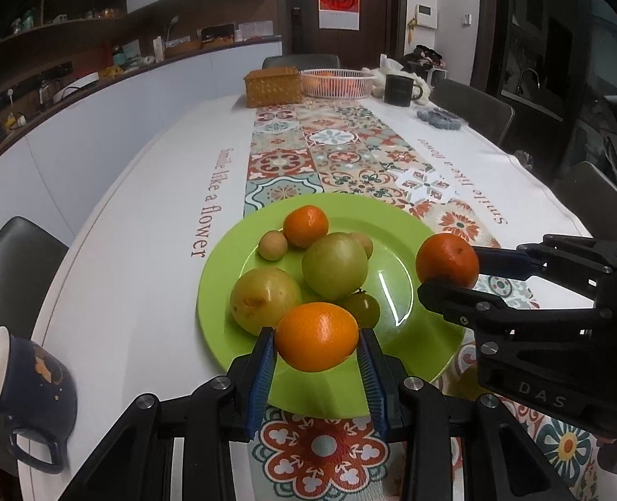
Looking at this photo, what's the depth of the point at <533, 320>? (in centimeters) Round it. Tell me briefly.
The point at <533, 320> appears at a camera distance of 7 centimeters.
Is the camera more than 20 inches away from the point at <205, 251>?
No.
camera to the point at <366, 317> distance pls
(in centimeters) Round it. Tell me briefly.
Along the camera's viewing axis, the point at <366, 317> is 17 centimeters out.
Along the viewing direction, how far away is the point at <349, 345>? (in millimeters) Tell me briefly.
Measured from the camera, the point at <349, 345> is 105 millimeters away.
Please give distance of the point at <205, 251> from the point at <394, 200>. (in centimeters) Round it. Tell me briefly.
Taking depth into account, the point at <205, 251> and the point at <394, 200> are 23 centimeters apart.
